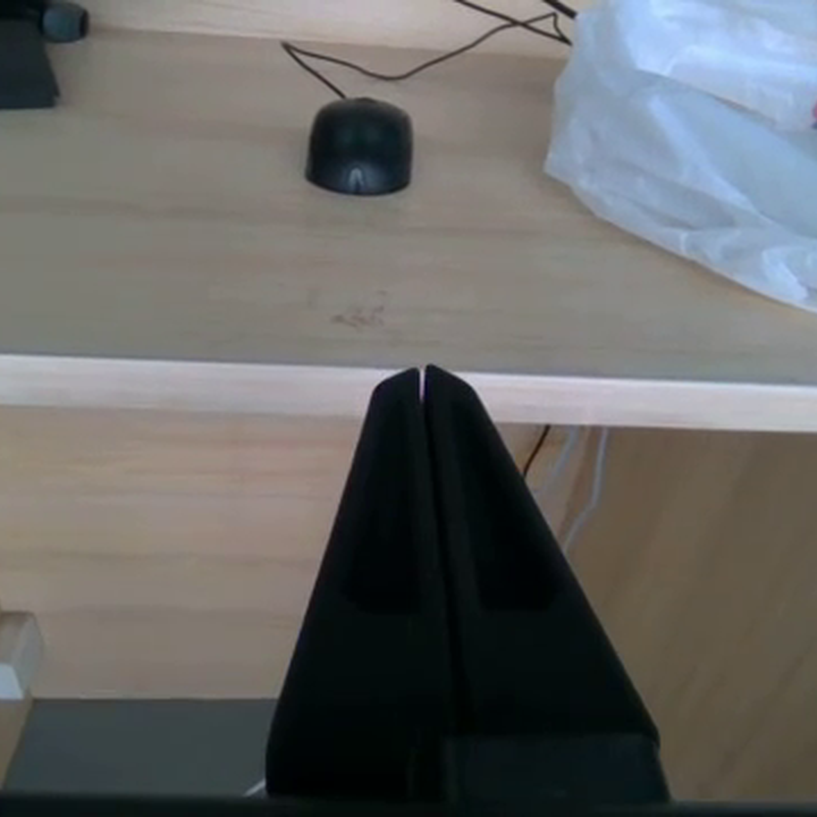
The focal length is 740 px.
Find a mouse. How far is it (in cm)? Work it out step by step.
Location: (361, 139)
Opposite edges: (309, 147), (411, 147)
Span in the image = 411 - 309 = 102 px
Real span ~ 4.8 cm
Distance = focal length * real span / span in the image = 740 * 4.8 / 102 = 34.8 cm
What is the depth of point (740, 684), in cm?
57.1
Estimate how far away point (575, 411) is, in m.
0.228
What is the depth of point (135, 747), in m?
1.084
